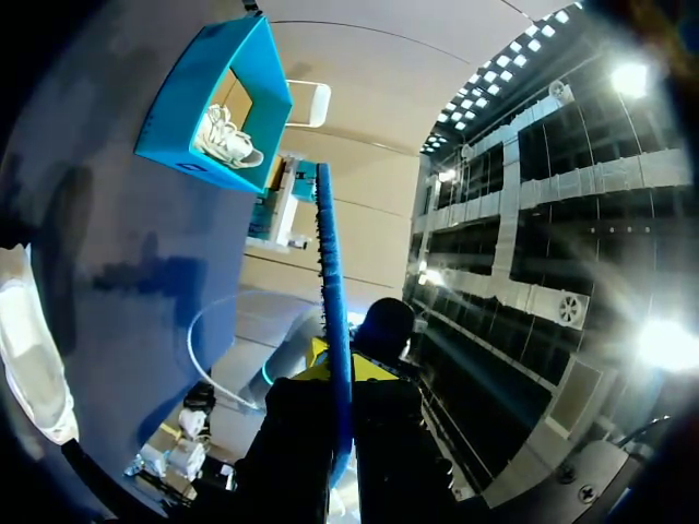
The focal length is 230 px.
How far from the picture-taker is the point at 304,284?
218.6 cm

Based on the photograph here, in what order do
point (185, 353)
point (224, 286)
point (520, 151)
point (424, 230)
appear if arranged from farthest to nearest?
point (424, 230) → point (520, 151) → point (224, 286) → point (185, 353)

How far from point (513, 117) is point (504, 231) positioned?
2.894 metres

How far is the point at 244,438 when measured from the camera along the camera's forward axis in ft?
6.496

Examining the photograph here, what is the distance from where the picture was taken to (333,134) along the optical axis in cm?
244.2

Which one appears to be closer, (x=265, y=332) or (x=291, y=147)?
(x=265, y=332)

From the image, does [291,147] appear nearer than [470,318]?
Yes

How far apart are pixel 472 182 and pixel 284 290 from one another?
551.4 centimetres

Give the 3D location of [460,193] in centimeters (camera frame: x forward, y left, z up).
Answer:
(562.1, -314.1, 204.6)

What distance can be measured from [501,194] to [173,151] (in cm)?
555.6

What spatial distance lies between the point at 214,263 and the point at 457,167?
6861 mm

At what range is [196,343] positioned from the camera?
59.2 cm

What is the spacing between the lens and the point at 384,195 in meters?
2.411

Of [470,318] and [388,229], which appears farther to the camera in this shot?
[470,318]

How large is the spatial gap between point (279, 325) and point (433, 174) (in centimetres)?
650.2

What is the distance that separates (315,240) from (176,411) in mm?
2219

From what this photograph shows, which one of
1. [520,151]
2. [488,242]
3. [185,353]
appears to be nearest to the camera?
[185,353]

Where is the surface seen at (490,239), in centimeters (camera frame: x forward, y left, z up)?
(452.6, -329.5, 64.1)

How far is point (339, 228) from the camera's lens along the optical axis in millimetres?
2305

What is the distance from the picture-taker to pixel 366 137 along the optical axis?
2421 mm

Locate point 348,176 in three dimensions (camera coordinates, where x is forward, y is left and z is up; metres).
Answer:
(2.373, -0.023, 0.991)

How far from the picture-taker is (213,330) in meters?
0.724

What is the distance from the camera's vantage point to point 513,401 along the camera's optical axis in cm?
308.0
